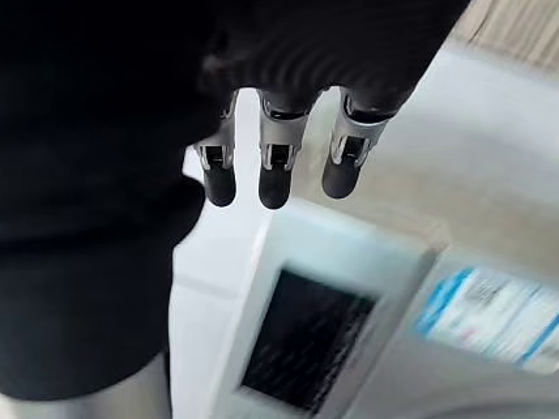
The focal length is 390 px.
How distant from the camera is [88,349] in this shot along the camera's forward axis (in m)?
0.059

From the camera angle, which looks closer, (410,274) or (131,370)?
(131,370)

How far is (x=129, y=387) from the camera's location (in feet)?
0.213

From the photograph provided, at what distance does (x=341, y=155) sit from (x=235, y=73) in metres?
0.086

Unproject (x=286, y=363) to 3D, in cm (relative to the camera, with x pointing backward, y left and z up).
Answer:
(-35.6, -0.6, -14.3)

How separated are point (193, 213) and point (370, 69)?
0.141 ft

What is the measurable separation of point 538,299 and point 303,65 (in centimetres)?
31.6

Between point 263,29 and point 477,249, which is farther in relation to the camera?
point 477,249

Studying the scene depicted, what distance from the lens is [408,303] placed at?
0.313 metres

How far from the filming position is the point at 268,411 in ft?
1.267

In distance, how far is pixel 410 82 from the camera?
0.274 feet

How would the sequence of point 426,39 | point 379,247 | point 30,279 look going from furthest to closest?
point 379,247 > point 426,39 > point 30,279

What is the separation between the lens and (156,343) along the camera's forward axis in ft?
0.221

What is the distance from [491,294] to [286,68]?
296mm

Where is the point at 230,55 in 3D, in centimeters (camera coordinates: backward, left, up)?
(-6.4, 0.8, 2.4)

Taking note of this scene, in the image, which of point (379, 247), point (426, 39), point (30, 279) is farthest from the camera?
point (379, 247)

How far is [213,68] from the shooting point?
0.197 feet

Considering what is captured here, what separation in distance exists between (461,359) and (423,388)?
4.9 cm

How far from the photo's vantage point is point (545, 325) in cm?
31.3

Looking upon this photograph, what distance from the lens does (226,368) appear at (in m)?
0.367

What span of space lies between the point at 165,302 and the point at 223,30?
0.044m

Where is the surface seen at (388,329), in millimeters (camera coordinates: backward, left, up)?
(-327, -92, -102)

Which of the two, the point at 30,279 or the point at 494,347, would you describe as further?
the point at 494,347
